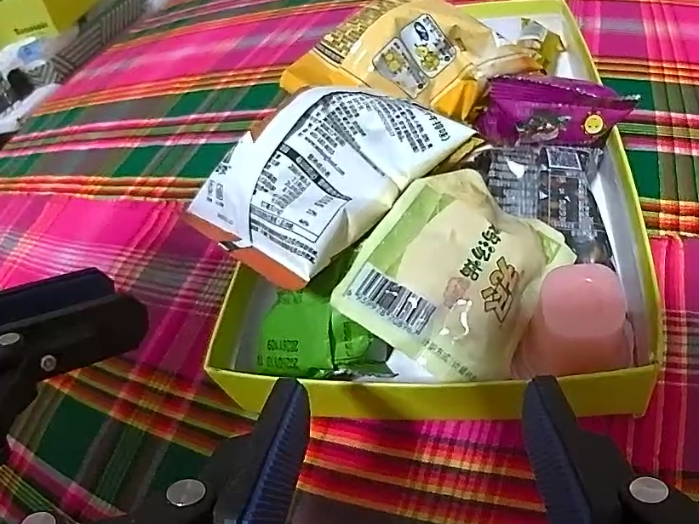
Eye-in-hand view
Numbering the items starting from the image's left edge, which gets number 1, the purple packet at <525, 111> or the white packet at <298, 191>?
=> the white packet
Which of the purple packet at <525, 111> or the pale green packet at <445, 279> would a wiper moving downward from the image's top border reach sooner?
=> the purple packet
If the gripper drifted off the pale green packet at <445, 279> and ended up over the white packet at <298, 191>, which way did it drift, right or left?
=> left
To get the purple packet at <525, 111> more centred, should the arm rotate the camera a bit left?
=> no
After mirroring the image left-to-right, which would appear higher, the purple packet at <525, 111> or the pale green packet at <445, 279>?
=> the purple packet
